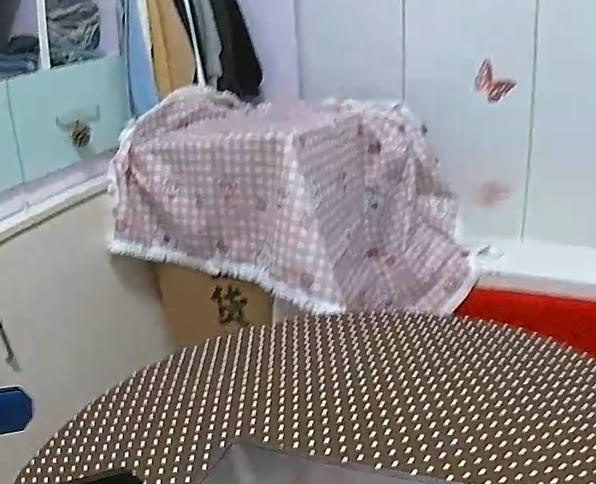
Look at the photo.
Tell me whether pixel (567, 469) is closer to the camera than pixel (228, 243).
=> Yes.
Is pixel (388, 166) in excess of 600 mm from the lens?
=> Yes.
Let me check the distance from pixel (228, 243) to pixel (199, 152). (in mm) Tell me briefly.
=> Approximately 210 mm.
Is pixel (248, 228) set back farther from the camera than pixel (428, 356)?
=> Yes.
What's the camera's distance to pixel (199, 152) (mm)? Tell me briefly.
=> Approximately 1119 mm.
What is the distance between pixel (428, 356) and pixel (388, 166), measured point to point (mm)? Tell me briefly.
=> They're about 908 mm apart.
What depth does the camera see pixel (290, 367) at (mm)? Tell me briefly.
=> Roughly 483 mm.
